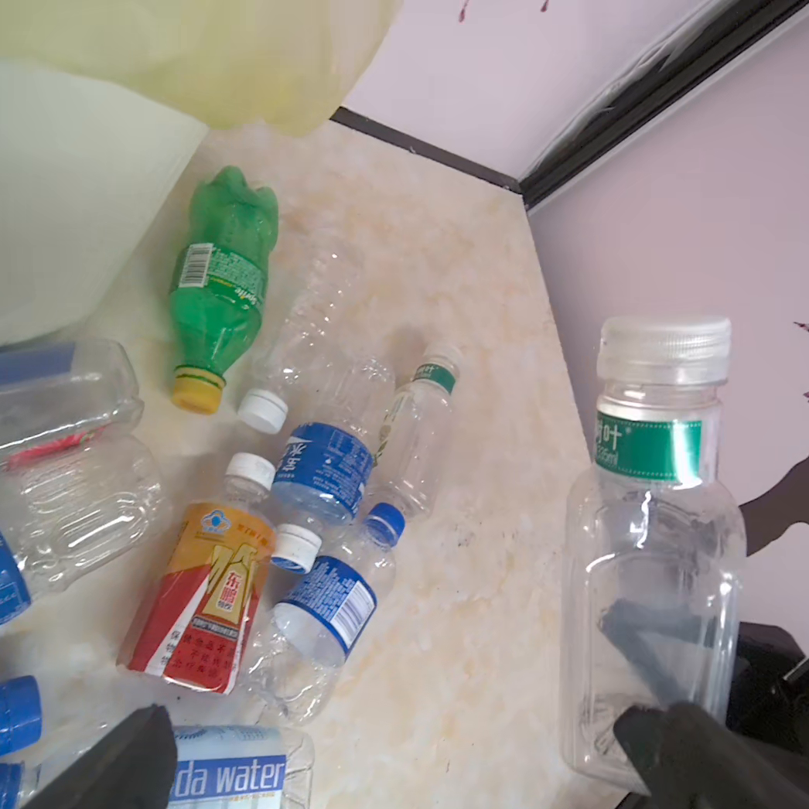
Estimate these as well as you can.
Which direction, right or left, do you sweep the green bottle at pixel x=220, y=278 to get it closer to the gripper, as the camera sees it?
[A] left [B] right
B
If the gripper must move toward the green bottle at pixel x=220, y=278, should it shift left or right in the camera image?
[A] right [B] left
B
